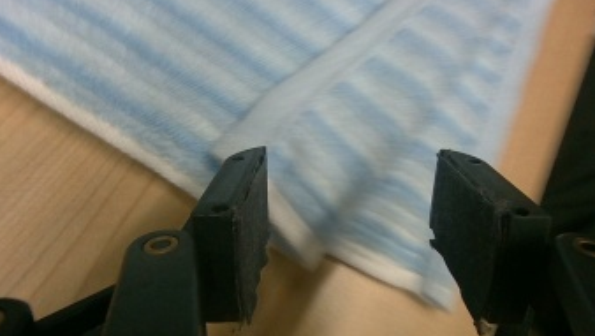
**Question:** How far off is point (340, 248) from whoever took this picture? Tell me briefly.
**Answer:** 14.3 cm or so.

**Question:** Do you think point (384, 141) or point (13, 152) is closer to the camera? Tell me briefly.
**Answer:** It looks like point (13, 152) is nearer.

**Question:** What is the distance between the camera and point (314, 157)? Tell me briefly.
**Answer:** Estimated at 15.0 cm.

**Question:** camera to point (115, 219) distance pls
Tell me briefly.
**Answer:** Maybe 12.7 cm.

